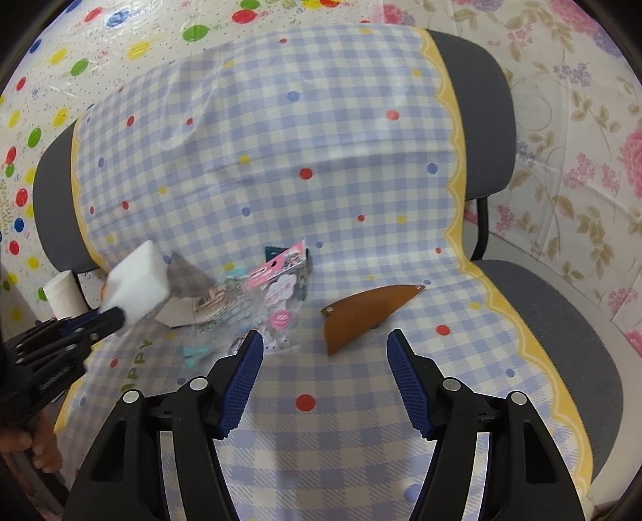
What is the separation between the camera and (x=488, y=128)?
9.40 inches

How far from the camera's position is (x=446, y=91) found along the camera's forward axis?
0.225 meters

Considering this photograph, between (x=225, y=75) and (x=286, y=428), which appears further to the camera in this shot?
(x=225, y=75)

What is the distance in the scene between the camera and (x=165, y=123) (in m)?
0.211

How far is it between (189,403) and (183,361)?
19.1 cm

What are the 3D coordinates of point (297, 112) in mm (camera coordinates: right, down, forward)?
(-30, -185, 238)

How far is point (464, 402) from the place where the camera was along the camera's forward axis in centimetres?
6.2

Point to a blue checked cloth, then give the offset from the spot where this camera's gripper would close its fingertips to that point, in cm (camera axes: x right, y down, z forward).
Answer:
(321, 160), offset (-0.3, -16.7, 13.6)

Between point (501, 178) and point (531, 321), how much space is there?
206 mm

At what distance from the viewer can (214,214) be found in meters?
0.281

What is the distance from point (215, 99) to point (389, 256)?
0.309m

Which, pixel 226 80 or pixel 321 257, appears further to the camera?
pixel 321 257

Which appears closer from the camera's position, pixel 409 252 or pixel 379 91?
pixel 379 91

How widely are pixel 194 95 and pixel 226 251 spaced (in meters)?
0.213

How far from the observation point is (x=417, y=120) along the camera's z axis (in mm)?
244

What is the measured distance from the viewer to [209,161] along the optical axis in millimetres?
250

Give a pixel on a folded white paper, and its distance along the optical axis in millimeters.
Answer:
[177,315], 278 millimeters

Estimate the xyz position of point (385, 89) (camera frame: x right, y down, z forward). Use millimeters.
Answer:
(74, -222, 230)

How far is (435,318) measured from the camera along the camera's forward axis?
0.239 metres
